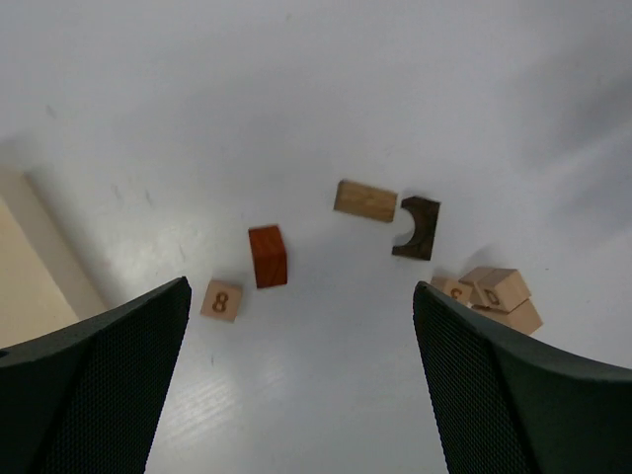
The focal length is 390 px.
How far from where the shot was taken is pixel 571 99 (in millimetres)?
454

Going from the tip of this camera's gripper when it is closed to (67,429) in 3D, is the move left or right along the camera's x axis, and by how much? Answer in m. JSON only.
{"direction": "left", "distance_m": 0.043}

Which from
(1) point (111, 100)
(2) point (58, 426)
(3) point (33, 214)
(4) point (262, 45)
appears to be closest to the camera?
(2) point (58, 426)

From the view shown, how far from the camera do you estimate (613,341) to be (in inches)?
17.86

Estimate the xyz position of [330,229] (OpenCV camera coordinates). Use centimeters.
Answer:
(1.6, -1.0, 38.5)

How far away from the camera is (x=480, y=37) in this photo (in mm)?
431

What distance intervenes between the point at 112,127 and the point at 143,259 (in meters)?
0.122

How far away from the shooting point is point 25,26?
0.335 m

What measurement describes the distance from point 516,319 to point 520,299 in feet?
0.062

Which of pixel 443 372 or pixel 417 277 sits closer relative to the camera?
pixel 443 372

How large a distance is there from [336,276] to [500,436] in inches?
12.11

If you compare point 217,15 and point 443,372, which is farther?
point 217,15

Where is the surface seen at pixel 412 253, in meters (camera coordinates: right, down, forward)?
(0.094, 0.013, 0.372)

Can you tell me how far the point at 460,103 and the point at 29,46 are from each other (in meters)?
0.420

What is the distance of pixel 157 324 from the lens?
0.390 feet

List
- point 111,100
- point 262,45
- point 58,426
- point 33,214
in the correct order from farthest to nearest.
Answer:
1. point 262,45
2. point 111,100
3. point 33,214
4. point 58,426

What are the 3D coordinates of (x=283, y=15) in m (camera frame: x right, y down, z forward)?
(-0.031, -0.224, 0.383)

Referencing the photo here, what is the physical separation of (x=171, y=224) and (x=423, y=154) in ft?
0.868

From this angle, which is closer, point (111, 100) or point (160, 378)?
point (160, 378)

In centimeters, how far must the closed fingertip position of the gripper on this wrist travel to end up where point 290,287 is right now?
22.8

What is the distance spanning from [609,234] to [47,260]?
0.597 m

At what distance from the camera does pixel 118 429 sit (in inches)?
3.79

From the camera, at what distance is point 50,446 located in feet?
0.239

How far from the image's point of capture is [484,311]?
39.3cm

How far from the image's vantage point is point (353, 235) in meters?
0.390

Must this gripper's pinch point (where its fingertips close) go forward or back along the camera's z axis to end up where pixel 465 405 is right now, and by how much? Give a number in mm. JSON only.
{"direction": "back", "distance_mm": 54}

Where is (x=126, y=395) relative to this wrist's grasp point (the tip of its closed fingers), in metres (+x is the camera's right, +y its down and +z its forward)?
(-0.043, 0.023, -0.049)
